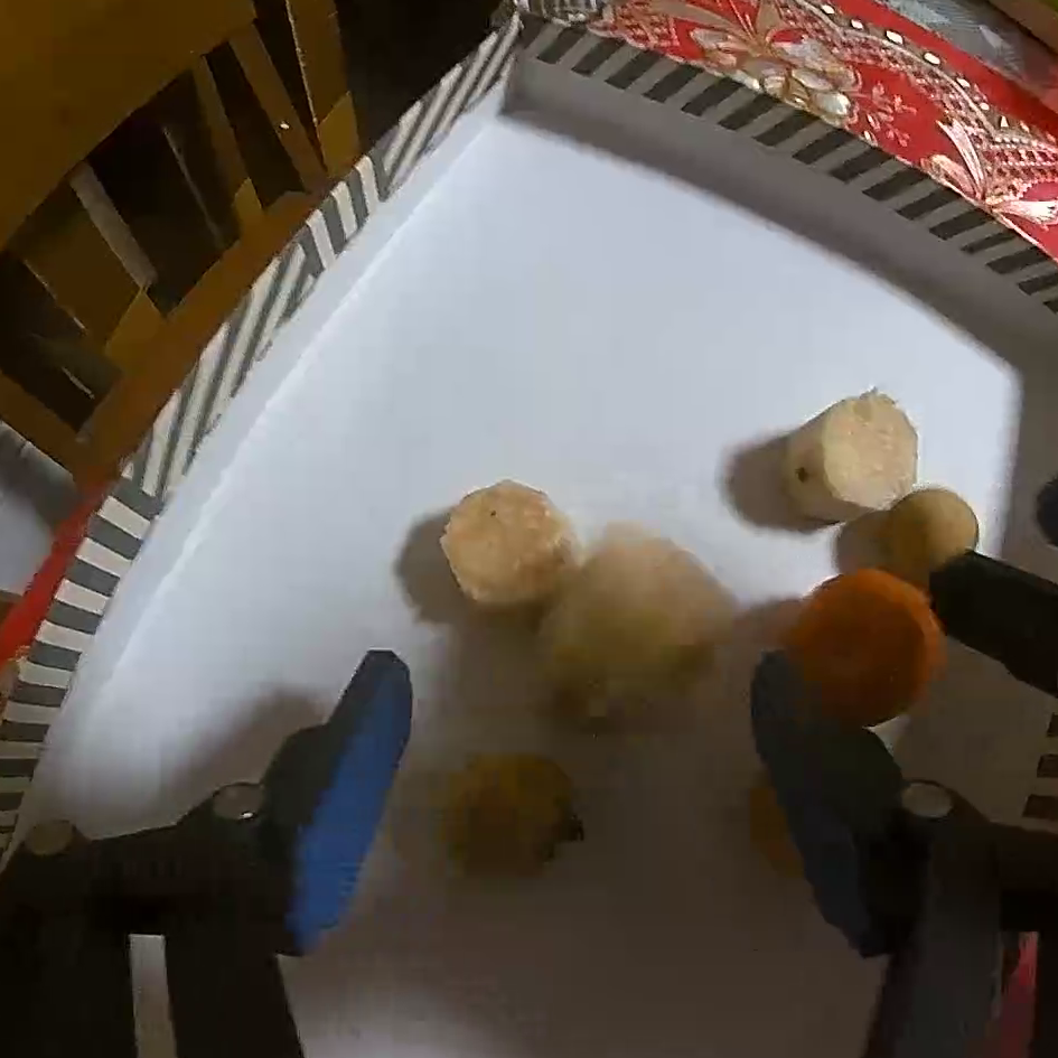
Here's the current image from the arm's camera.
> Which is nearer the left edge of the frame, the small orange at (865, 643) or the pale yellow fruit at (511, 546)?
The pale yellow fruit.
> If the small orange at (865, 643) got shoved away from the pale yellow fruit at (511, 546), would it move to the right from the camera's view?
Yes.
